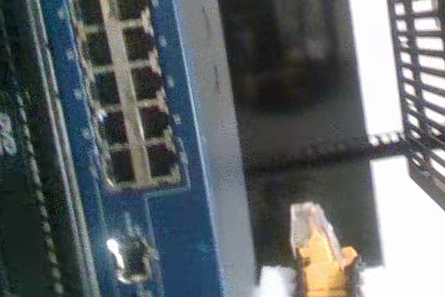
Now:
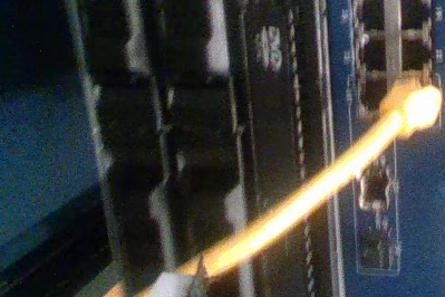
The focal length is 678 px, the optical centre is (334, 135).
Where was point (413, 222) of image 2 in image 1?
[177, 287]
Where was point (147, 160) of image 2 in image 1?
out of view
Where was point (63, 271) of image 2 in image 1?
out of view
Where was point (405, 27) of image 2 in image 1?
[140, 98]
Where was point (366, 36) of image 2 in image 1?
[102, 111]
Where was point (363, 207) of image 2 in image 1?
[123, 281]
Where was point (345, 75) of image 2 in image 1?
[86, 152]
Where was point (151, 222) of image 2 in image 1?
out of view
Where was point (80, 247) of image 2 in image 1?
out of view
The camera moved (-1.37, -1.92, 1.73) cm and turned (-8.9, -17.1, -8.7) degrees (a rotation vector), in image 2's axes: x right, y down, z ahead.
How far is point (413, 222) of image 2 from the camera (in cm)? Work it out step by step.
Same point in image 1: (177, 287)
Lens distortion: small
Without the rotation = (177, 287) rotated by (8.9, 17.1, 8.7) degrees = (371, 167)
Parallax in y = 167 - 222 = -55 px
Pixels from centre = 167 - 135 = 32 px
Depth = (focal length · move down - pixels from centre · move ahead) / parallax = (678 · (-1.92) - 32 · 1.73) / (-55) = (-1301.76 - 55.36) / (-55) = -1357.12 / (-55) = 24.7 cm
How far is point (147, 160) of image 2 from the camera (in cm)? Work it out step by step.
Same point in image 1: out of view, so can't triangulate
Estimated depth ≈ 24.6 cm
